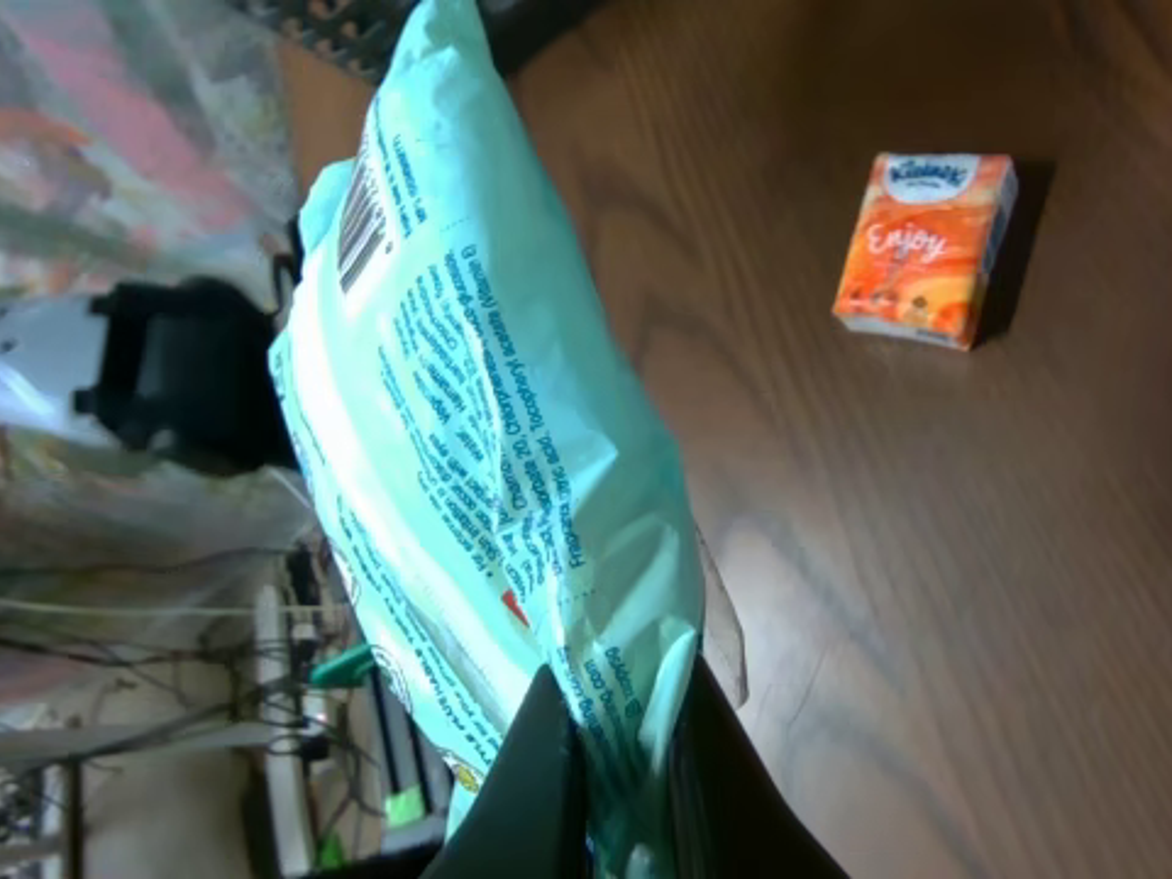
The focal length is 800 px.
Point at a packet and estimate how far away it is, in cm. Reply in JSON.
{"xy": [487, 452], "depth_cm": 8.9}
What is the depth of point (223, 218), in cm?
101.9
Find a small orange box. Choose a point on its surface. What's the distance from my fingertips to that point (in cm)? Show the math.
Where the fingertips would meet: at (606, 727), depth ≈ 9.5 cm
Small orange box: at (938, 196), depth ≈ 30.8 cm
Forward = object depth - fingertip depth = 30.8 - 9.5 = 21.3 cm
Right of the fingertips ≈ 13.0 cm
Down from the fingertips ≈ -12.8 cm
Distance = √(forward² + right² + down²) = √(21.3² + 13.0² + (-12.8)²) = 28.0 cm
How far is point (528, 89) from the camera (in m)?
0.50
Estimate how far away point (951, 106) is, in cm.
34.6
